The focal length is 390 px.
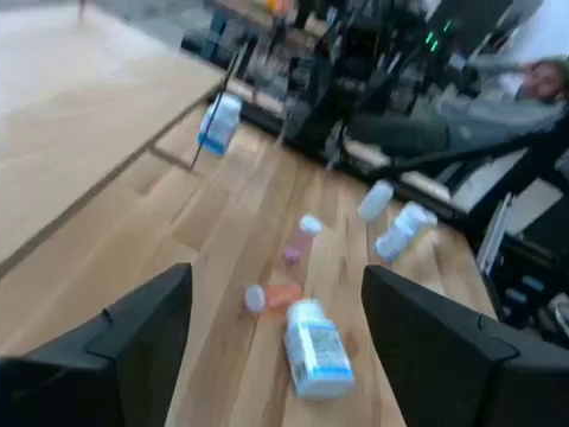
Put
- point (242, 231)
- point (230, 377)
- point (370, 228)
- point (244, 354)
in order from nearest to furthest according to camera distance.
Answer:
point (230, 377) < point (244, 354) < point (242, 231) < point (370, 228)

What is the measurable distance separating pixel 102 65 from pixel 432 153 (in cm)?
58.5

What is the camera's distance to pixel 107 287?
13.39 inches

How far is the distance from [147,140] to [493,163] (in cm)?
70.9

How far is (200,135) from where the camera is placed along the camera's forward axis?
0.593 meters

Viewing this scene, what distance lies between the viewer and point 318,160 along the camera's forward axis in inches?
29.52

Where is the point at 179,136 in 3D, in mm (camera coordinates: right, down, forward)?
(-166, -120, 593)

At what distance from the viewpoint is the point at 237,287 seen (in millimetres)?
415

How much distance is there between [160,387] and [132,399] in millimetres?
16

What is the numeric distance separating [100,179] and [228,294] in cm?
21.3

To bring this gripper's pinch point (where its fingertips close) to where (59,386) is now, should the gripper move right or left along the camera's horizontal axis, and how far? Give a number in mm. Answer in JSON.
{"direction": "left", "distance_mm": 25}

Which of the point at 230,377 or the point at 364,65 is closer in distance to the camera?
the point at 230,377

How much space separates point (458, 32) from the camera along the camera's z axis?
1.937 feet

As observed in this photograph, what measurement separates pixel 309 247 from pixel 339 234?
78 mm

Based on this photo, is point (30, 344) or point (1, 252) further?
point (30, 344)

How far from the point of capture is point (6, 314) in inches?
10.98

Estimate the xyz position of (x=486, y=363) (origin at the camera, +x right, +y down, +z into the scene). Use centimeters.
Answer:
(3.2, 2.4, 6.3)

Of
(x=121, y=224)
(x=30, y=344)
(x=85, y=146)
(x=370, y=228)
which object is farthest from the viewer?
(x=370, y=228)

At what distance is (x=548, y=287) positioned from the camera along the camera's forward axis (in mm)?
818

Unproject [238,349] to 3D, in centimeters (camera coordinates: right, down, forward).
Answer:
(-4.4, 12.8, 35.8)

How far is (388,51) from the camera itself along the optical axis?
632mm

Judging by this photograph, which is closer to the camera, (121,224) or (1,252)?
(1,252)

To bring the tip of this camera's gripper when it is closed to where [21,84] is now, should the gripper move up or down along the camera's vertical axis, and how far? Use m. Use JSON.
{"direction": "up", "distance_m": 0.112}

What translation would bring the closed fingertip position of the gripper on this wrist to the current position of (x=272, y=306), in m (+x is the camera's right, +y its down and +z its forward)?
(-0.015, 0.081, 0.308)

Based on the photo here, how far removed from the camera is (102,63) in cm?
33.6

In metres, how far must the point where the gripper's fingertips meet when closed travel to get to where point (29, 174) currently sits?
0.174

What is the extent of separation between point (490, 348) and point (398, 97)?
56.8cm
